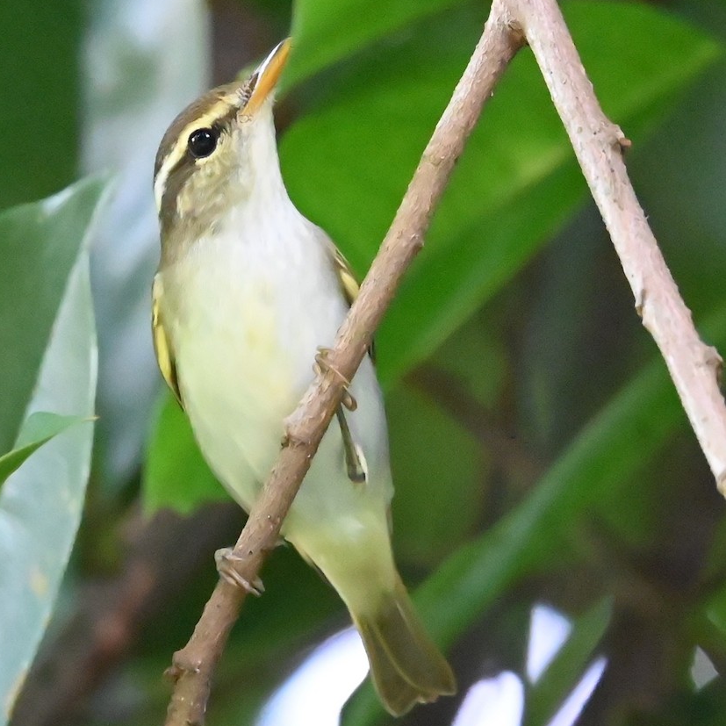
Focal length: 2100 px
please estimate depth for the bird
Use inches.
11.6 inches
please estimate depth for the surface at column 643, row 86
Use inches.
12.0 inches
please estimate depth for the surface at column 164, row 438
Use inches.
11.8 inches
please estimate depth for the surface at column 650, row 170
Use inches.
13.7 inches
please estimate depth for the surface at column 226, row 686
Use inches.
14.3 inches
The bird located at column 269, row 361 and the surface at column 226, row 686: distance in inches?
3.5 inches
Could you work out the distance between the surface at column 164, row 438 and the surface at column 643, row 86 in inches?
3.4 inches
